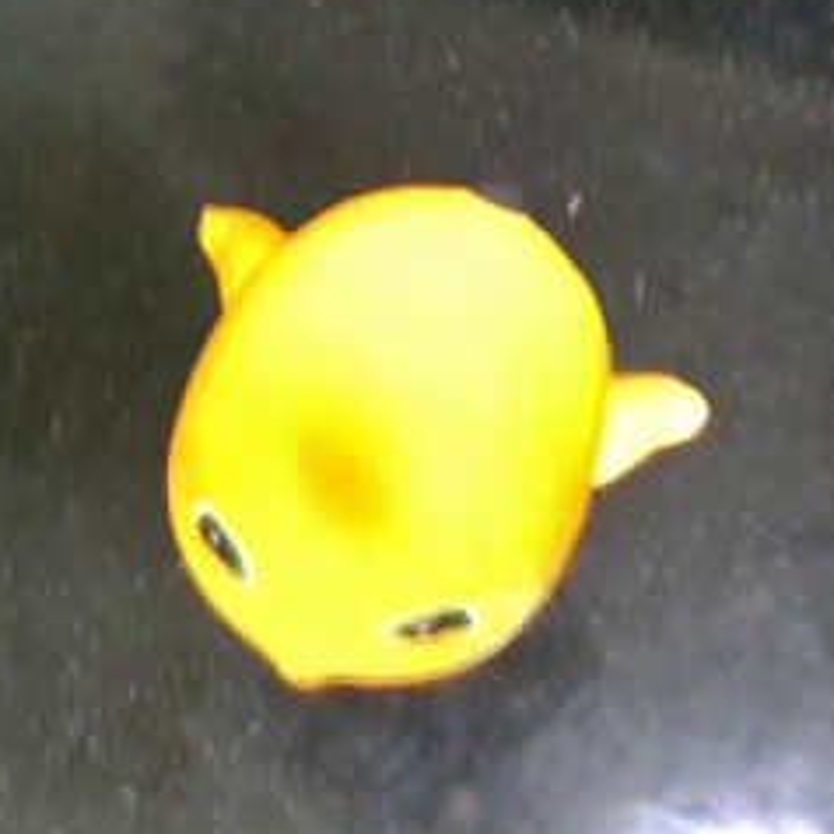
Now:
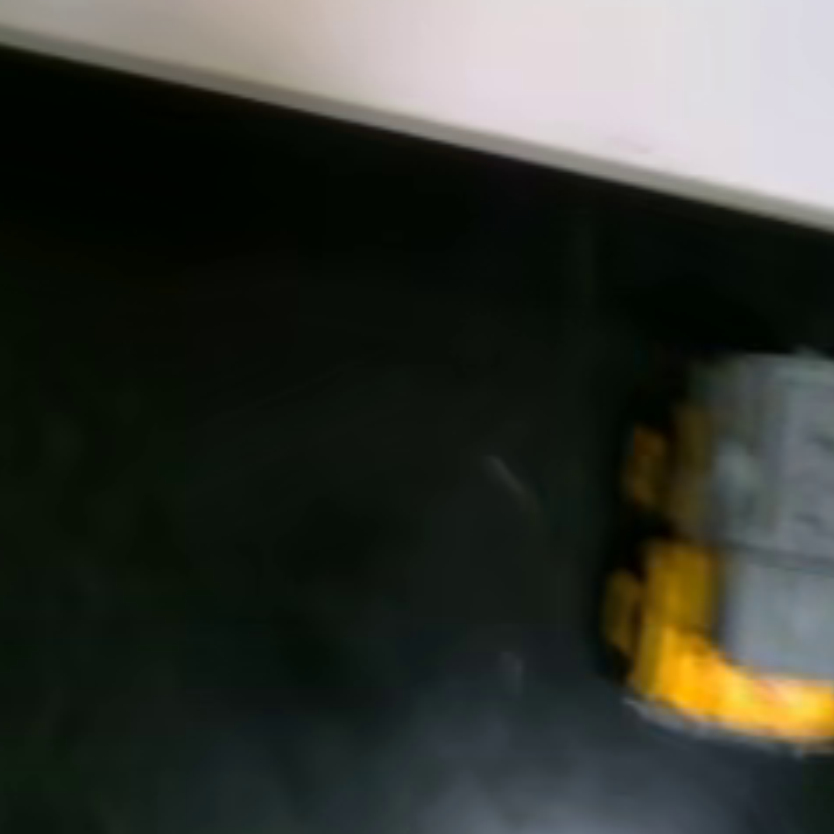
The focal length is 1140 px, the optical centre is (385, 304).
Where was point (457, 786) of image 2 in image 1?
out of view
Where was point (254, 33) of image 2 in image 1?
out of view
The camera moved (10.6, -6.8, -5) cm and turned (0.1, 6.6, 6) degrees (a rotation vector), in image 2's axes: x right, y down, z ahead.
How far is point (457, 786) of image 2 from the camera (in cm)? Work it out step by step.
In image 1: out of view, so can't triangulate
Depth by eye: about 32.3 cm
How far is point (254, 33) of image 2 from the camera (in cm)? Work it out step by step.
In image 1: out of view, so can't triangulate
Depth by eye: about 26.9 cm
